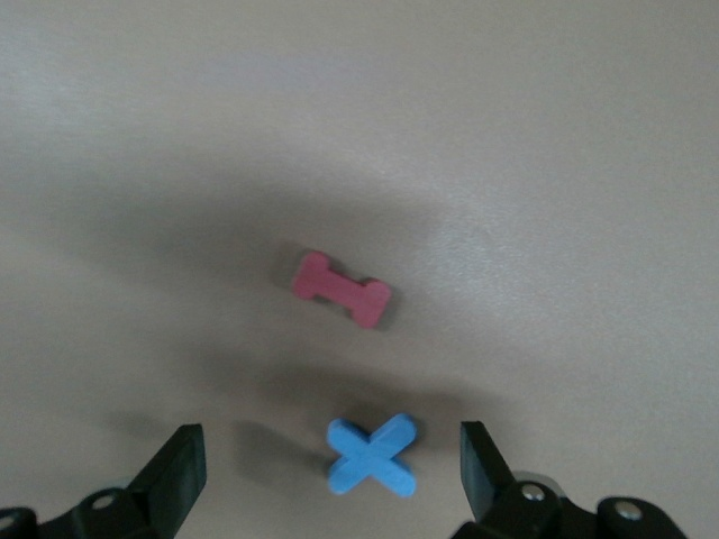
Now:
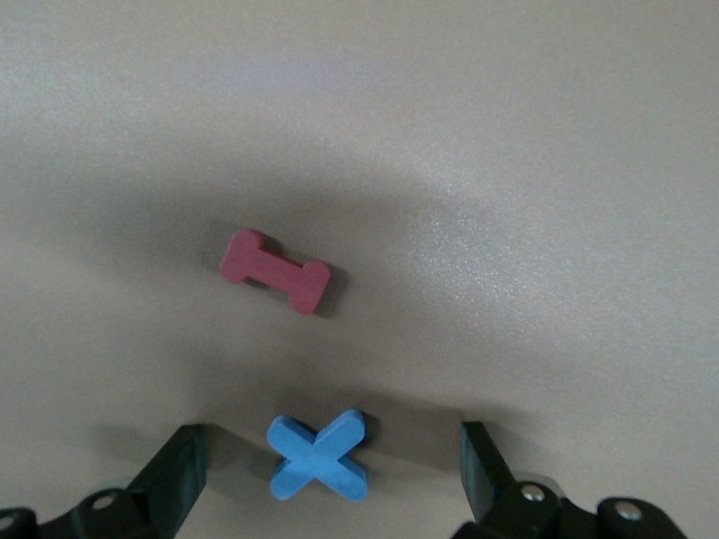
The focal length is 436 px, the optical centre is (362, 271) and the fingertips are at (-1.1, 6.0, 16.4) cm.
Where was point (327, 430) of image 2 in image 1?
[380, 432]
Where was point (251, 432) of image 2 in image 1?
[310, 432]
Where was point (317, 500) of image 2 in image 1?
[370, 495]
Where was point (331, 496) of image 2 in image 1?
[384, 492]
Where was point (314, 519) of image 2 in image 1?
[365, 513]
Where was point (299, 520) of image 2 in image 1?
[351, 513]
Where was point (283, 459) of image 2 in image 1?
[340, 458]
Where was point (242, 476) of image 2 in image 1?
[297, 472]
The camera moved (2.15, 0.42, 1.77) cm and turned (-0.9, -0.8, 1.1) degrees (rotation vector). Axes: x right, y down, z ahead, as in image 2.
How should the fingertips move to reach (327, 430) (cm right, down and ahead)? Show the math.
Match in image 1: (380, 432)
Lens distortion: small
With the camera's turn undone = (380, 432) rotated by (0.9, 0.8, -1.1) degrees = (389, 424)
Parallax in x = 389 − 327 = 62 px
Pixels from centre = 389 − 362 = 27 px
Depth = (focal length × move right − pixels from centre × move ahead) ÷ parallax = (436 × 2.15 − 27 × 1.77) ÷ 62 = (937.4 − 47.79) ÷ 62 = 889.61 ÷ 62 = 14.3 cm
Right of the camera = (x − centre x) × depth ÷ focal length = (327 − 362) × 14.3 ÷ 436 = -1.1 cm
Down from the camera = (y − centre y) × depth ÷ focal length = (430 − 271) × 14.3 ÷ 436 = 5.2 cm
From the fingertips = (right, down, depth) − fingertips = (-1.1, 5.2, 14.3) − (-1.1, 6.0, 16.4) = (0.0, -0.8, -2.1) cm
Between the fingers? yes
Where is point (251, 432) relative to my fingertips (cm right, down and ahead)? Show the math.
Match in image 1: (310, 432)
Lens distortion: small
With the camera's turn undone = (310, 432) rotated by (0.9, 0.8, -1.1) degrees = (319, 425)
Parallax in x = 319 − 251 = 68 px
Pixels from centre = 319 − 362 = -43 px
Depth = (focal length × move right − pixels from centre × move ahead) ÷ parallax = (436 × 2.15 − (-43) × 1.77) ÷ 68 = (937.4 − (-76.11)) ÷ 68 = 1013.51 ÷ 68 = 14.9 cm
Right of the camera = (x − centre x) × depth ÷ focal length = (251 − 362) × 14.9 ÷ 436 = -3.8 cm
Down from the camera = (y − centre y) × depth ÷ focal length = (432 − 271) × 14.9 ÷ 436 = 5.5 cm
From the fingertips = (right, down, depth) − fingertips = (-3.8, 5.5, 14.9) − (-1.1, 6.0, 16.4) = (-2.7, -0.5, -1.5) cm
Between the fingers? maybe
